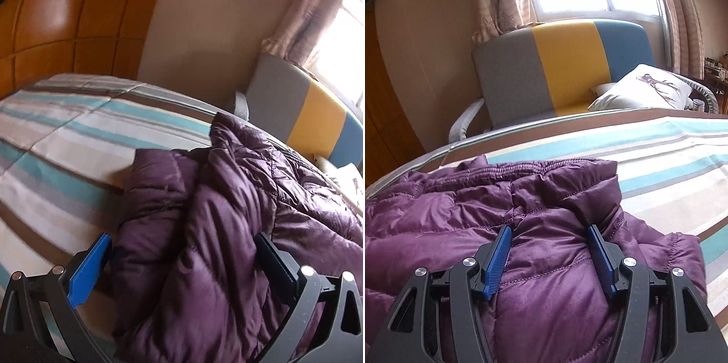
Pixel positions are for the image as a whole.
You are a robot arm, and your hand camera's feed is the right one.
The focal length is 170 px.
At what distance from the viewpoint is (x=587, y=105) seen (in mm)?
808

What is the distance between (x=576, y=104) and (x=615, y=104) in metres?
0.374

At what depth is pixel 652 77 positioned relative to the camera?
52.8 centimetres

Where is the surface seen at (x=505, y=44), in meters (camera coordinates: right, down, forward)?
(-0.224, -0.734, 0.681)

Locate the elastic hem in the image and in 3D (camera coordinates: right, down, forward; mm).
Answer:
(535,167), at (-9, -12, 146)

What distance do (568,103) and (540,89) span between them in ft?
0.567

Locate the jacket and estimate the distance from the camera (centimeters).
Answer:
(443,223), 12.4 centimeters

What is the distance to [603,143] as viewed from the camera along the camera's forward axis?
0.747 ft

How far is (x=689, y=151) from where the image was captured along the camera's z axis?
0.180 meters

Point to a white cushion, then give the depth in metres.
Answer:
(644, 86), 0.501 metres

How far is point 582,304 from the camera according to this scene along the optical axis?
66 mm

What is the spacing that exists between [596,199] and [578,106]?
819mm

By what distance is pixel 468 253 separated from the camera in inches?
3.99

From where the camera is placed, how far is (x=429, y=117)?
3.691ft

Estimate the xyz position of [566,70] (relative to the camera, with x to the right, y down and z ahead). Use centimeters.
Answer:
(10.4, -59.2, 77.2)

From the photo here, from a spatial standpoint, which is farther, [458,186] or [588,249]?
[458,186]

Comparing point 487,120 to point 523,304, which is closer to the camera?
point 523,304

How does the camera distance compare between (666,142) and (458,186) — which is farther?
(666,142)

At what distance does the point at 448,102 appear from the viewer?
3.498 ft

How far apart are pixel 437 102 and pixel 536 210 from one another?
1.423m
